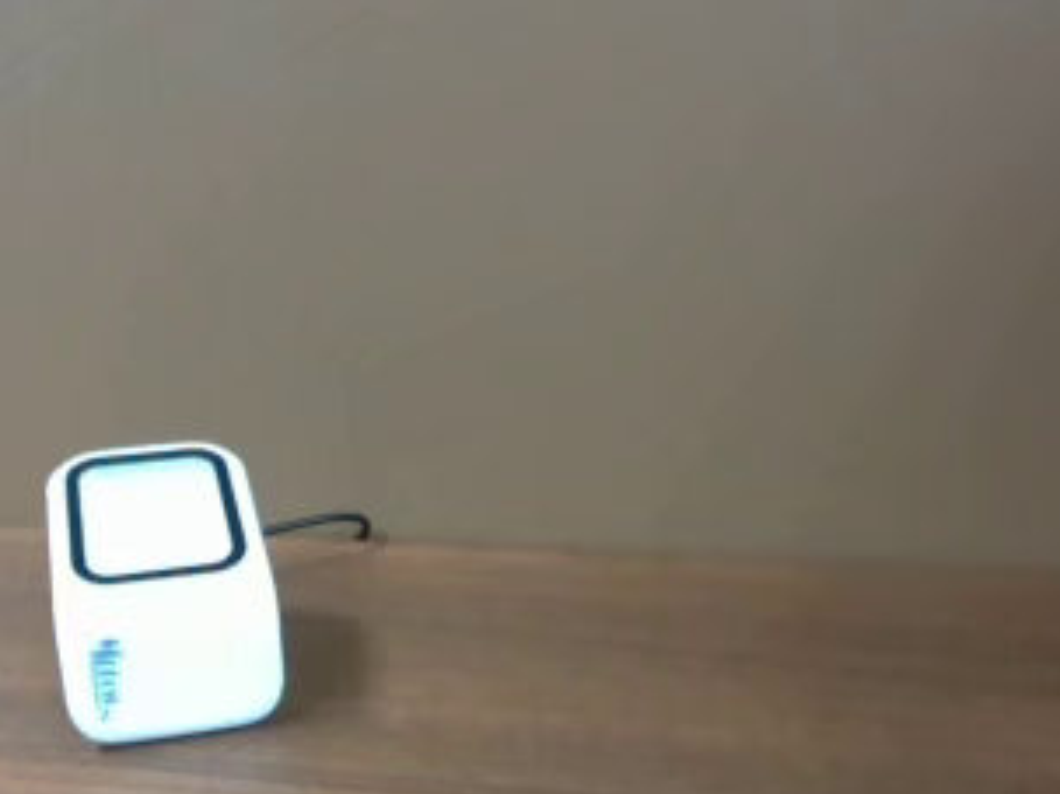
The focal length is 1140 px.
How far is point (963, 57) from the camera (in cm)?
50.7
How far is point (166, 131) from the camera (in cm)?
57.6
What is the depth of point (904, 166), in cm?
53.1
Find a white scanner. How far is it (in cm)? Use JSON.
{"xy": [166, 603], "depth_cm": 46.2}
